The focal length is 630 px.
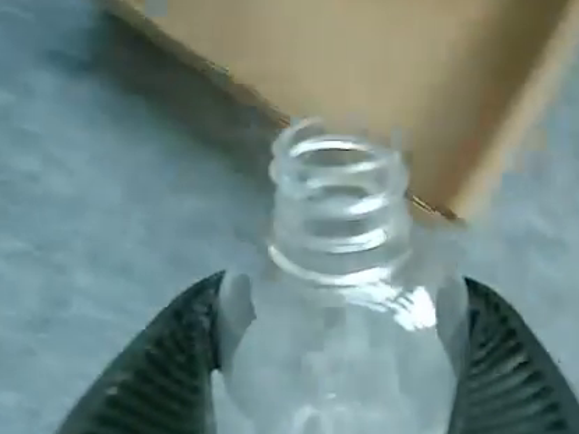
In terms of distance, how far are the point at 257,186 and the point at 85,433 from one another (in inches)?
6.41

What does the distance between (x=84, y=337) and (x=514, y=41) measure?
20.3 centimetres

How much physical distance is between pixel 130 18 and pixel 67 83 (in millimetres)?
34

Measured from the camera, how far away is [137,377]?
9.7 cm

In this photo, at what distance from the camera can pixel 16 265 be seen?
238 mm

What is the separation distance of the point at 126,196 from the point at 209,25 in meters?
0.073

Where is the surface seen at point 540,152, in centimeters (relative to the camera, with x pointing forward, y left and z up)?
(25.1, -10.4, 2.6)

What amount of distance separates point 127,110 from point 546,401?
194 millimetres

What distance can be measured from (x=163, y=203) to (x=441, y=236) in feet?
0.353

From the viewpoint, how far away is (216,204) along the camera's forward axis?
0.243 metres

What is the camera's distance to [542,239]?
248mm

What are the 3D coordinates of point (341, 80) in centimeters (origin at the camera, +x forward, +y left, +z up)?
(24.7, -2.0, 5.5)

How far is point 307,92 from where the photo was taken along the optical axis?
246mm

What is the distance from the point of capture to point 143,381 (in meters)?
0.097

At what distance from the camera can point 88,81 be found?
243 mm

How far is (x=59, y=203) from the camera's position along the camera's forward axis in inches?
9.46

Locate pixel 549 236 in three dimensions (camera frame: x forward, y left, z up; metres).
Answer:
(0.248, -0.106, -0.008)

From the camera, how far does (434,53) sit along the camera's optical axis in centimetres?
25.0
